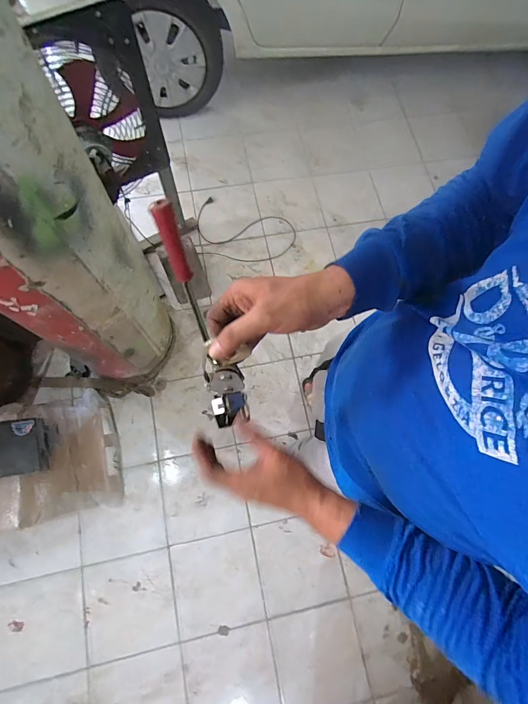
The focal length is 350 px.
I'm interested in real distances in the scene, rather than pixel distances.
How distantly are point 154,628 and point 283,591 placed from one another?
1.571ft

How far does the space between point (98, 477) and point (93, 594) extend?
0.425m

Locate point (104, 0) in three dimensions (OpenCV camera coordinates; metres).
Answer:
(-0.405, -0.892, 0.882)

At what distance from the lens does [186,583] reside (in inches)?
50.46

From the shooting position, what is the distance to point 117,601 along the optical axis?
127.0 centimetres

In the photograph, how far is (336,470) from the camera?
1.759 ft

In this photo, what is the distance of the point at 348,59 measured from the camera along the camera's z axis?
6.331ft

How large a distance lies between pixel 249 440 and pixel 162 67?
220.1 centimetres

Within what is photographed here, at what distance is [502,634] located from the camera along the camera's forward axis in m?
0.304

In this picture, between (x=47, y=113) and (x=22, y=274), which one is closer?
(x=47, y=113)

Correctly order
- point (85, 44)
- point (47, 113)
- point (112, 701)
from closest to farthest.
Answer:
point (47, 113) < point (85, 44) < point (112, 701)

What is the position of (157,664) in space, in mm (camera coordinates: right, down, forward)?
(-372, 1098, 1219)

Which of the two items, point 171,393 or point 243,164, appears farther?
point 243,164

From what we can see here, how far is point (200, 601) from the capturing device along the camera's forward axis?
4.180 feet

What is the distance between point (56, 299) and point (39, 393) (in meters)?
1.025

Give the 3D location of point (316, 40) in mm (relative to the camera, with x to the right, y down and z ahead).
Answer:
(275, -1618, 1806)

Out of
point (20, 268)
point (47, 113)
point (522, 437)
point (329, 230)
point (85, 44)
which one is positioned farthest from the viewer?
point (329, 230)

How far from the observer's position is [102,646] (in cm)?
124.2

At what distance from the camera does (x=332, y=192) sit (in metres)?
1.987

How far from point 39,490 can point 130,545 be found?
0.386 meters

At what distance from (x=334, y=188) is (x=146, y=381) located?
4.874 ft

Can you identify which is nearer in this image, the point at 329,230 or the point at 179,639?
the point at 179,639

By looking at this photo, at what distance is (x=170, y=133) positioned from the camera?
2038mm
